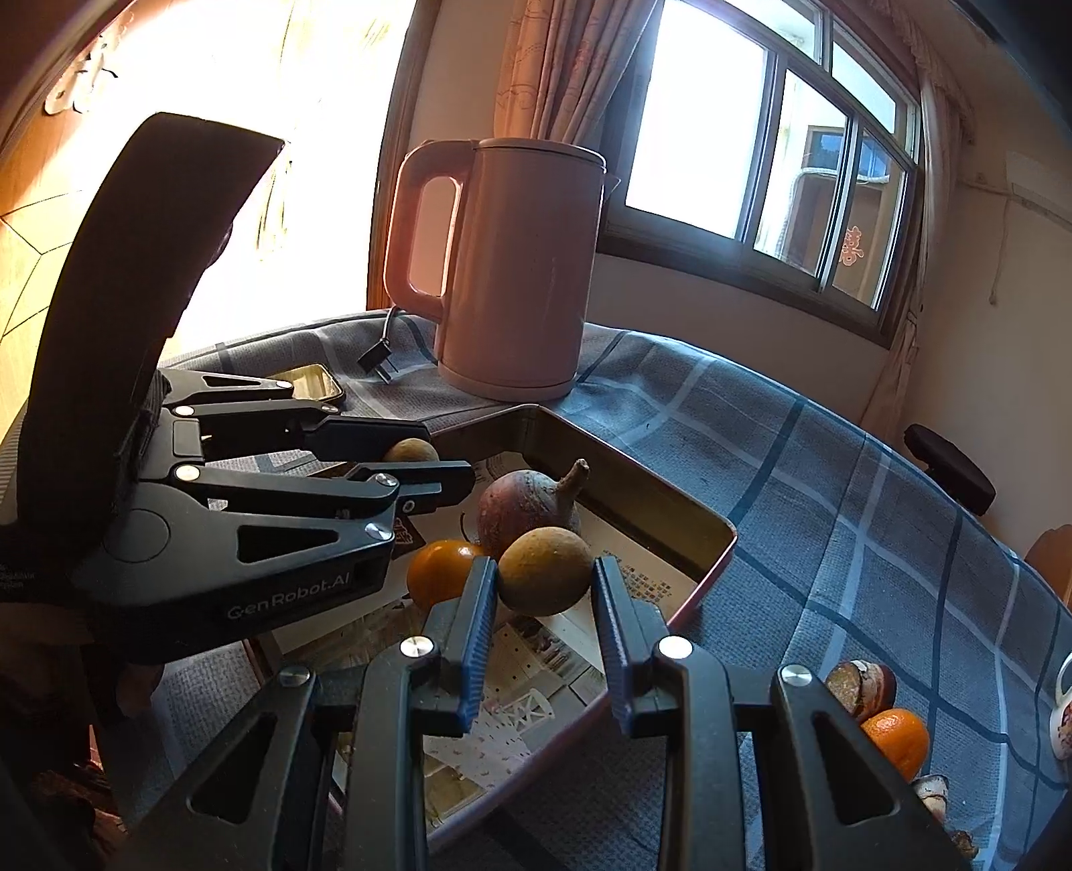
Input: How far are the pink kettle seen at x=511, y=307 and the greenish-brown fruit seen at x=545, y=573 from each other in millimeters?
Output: 271 mm.
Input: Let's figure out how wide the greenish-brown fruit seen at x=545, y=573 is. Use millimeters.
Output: 26 mm.
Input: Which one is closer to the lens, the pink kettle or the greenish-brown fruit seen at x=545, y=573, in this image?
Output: The greenish-brown fruit.
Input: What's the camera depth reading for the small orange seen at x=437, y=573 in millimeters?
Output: 156 mm.
